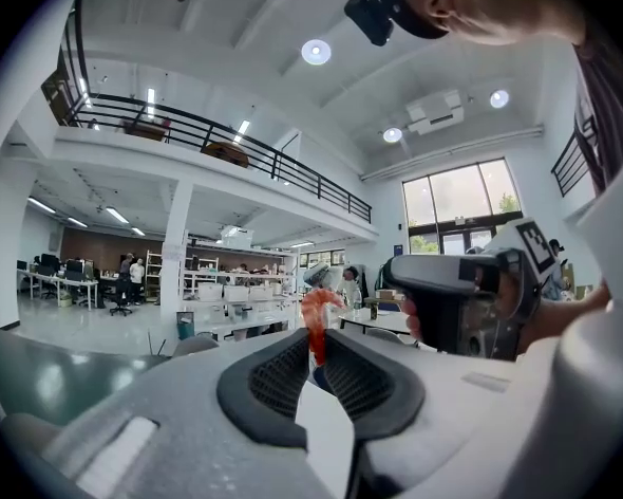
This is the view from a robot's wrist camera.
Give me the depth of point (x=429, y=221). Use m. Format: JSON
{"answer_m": 4.28}
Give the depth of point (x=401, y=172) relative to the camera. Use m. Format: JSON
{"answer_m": 4.93}
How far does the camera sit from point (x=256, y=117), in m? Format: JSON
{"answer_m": 3.83}
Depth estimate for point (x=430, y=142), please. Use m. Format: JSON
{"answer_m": 3.84}
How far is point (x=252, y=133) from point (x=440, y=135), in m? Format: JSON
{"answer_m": 6.05}
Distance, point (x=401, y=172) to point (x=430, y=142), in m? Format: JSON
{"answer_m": 1.44}
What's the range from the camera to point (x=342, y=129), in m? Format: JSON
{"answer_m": 4.47}
